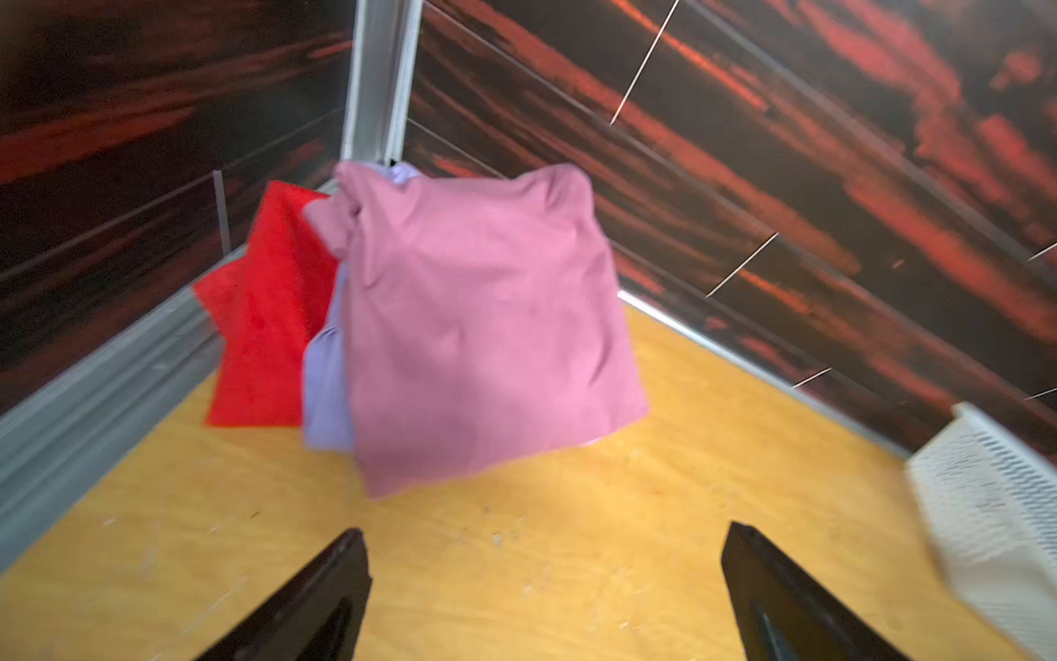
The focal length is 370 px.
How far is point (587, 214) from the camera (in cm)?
26.3
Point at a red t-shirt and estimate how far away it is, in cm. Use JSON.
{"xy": [262, 309], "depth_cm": 22.0}
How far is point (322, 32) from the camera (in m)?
0.311
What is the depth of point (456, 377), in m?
0.205
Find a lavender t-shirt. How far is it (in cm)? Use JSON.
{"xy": [323, 389], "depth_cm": 20.6}
